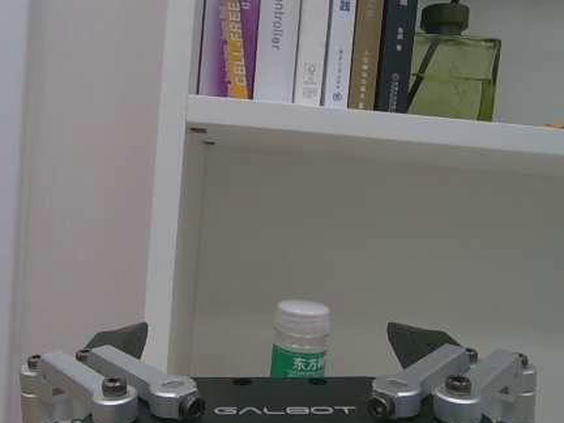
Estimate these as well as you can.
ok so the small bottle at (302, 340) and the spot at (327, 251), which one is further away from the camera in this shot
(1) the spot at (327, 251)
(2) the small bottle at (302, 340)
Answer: (1)
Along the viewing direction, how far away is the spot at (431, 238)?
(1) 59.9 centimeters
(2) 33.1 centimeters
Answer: (1)
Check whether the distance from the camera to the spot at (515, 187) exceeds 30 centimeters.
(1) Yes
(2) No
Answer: (1)
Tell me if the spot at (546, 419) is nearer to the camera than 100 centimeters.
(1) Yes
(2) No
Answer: (1)
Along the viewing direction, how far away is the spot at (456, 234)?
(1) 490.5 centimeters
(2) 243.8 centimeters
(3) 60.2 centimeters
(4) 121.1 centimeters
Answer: (3)
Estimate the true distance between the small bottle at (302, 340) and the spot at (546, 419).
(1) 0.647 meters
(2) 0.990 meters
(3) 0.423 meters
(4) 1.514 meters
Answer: (3)
